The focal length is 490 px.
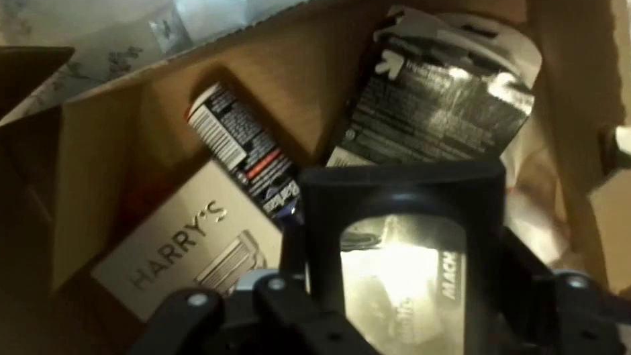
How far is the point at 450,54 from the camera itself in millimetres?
264

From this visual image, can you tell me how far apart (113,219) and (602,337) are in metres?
0.294

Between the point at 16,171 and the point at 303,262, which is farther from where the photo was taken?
the point at 16,171

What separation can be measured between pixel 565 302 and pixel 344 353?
5.7cm

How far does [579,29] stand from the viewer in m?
0.239

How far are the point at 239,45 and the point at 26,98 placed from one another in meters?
0.139

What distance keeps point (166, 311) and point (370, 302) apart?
0.064 meters

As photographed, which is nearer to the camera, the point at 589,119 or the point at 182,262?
the point at 589,119

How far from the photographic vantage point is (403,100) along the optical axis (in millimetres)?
276

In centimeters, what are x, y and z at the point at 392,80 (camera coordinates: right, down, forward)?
(4.2, -5.3, 27.2)

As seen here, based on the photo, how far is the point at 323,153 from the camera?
312 mm

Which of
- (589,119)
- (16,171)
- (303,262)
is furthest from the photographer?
(16,171)

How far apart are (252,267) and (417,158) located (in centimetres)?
12.7

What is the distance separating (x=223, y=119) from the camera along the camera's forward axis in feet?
0.967

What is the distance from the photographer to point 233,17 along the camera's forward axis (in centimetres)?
27.3

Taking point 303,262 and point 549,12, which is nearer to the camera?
point 303,262

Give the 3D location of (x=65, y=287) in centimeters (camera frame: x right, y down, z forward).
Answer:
(-16.8, 7.4, 32.6)

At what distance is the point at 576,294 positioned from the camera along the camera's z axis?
0.385 feet

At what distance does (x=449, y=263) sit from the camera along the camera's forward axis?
0.143 m

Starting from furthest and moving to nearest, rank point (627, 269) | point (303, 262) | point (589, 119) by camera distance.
point (589, 119), point (627, 269), point (303, 262)

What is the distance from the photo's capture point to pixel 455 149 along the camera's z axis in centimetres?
28.3

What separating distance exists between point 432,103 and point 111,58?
199 millimetres

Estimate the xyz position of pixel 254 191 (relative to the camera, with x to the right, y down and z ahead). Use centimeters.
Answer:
(-3.8, 0.9, 30.4)
